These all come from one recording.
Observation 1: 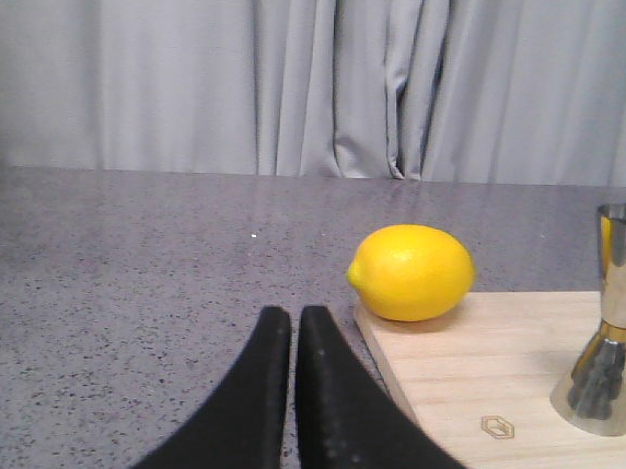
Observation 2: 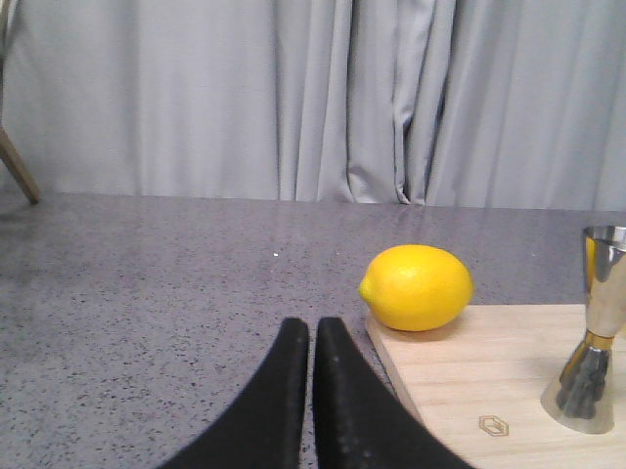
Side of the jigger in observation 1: right.
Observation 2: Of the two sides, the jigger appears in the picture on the right.
